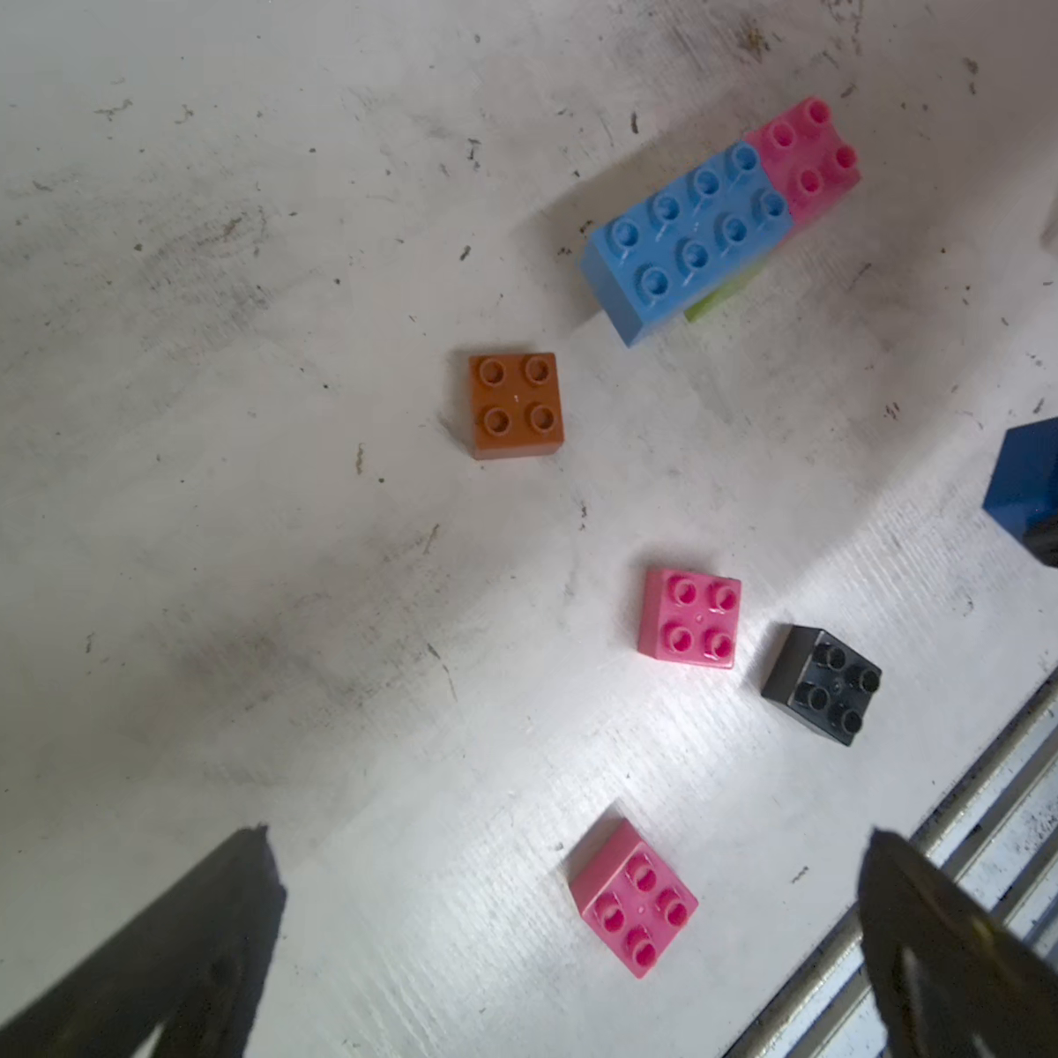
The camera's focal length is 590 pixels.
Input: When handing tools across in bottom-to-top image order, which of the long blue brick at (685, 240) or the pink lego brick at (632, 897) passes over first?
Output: the pink lego brick
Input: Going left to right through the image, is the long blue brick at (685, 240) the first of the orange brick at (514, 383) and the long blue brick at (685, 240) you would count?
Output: no
